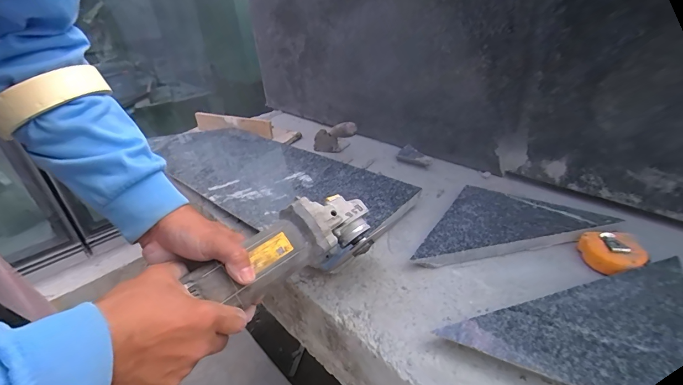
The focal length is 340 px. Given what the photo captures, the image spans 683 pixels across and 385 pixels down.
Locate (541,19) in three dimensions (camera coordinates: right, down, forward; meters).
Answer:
(0.275, -0.238, 0.465)

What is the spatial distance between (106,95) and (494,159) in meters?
0.57

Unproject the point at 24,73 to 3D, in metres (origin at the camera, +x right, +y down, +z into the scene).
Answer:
(-0.256, -0.096, 0.273)

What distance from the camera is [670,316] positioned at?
1.056 ft

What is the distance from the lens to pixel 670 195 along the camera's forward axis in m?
0.45

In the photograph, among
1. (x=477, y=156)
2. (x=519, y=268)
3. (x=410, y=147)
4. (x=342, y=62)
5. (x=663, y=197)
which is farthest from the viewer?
(x=342, y=62)

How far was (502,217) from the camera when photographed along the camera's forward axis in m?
0.47

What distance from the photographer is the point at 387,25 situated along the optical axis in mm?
664

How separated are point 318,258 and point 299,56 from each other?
70.7cm

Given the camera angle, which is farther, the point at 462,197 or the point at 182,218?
the point at 462,197

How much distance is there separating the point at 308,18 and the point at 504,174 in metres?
0.58

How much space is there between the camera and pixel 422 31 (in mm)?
607

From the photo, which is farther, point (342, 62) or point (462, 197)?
point (342, 62)

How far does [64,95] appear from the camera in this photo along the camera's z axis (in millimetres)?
286

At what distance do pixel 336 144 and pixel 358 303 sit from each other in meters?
0.45

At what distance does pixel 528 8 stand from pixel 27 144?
1.966ft

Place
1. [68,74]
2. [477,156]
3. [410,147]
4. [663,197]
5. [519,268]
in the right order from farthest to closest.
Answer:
[410,147] > [477,156] > [663,197] > [519,268] > [68,74]

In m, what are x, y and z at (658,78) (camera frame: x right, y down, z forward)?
(0.392, -0.140, 0.417)

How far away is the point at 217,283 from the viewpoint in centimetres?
31.6

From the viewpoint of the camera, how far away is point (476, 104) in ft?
1.96

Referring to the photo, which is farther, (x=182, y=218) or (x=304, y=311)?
(x=304, y=311)

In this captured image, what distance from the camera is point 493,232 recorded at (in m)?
0.45

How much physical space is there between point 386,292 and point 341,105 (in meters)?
0.59
